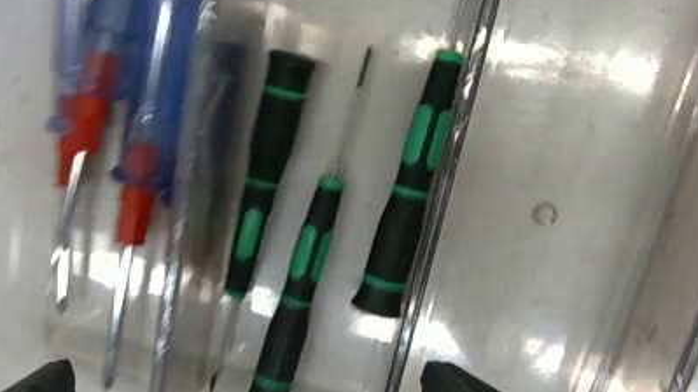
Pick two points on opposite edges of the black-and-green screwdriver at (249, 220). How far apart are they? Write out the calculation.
Real size: about 15.2 cm
Opposite edges: (208, 381), (293, 53)
Size in pixels = sqrt((293 - 208)^2 + (381 - 53)^2) = 339 px
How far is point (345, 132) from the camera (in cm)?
28.1
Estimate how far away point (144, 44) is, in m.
0.276
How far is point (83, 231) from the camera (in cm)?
32.4
